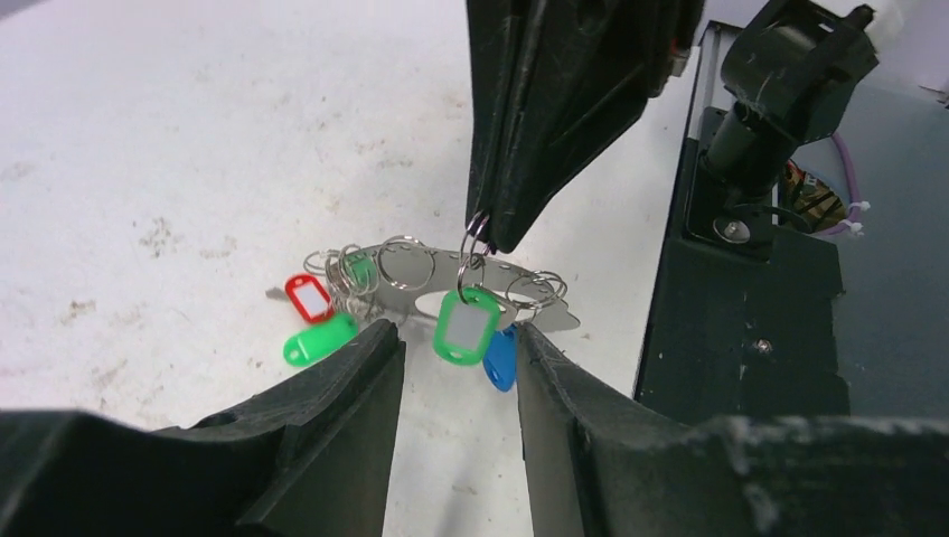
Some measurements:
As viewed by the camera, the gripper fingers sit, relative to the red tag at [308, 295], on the right.
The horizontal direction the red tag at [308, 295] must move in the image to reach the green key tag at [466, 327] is right.
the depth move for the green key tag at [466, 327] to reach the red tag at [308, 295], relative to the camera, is farther
